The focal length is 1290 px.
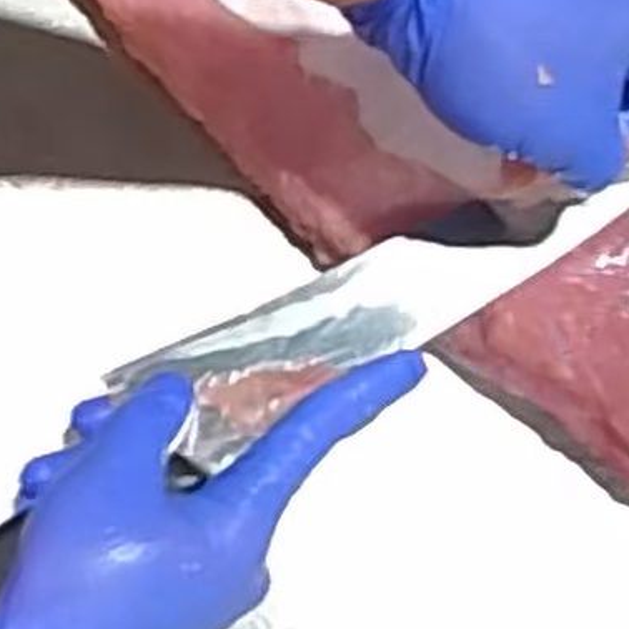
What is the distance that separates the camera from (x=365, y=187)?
47.0 cm

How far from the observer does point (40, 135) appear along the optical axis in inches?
20.34

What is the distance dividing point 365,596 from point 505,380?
0.312ft

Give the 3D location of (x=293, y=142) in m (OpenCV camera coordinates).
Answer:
(-0.008, -0.064, 0.474)

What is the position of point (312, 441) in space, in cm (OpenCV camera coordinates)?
(-0.1, 4.1, 42.7)

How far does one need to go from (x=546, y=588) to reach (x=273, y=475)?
133mm

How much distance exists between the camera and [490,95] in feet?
1.220

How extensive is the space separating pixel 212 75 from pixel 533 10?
151 mm

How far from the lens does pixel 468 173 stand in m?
0.460

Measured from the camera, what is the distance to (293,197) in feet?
1.565

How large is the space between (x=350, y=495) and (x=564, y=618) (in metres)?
0.090

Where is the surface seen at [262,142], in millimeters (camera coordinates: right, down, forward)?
(-19, -64, 478)

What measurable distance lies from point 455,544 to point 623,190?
0.145 meters

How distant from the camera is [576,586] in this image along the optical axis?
19.41 inches

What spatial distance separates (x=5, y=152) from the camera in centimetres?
51.6

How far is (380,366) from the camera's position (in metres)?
0.441

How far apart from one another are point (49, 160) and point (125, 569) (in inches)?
7.54

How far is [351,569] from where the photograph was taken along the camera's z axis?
0.489 m
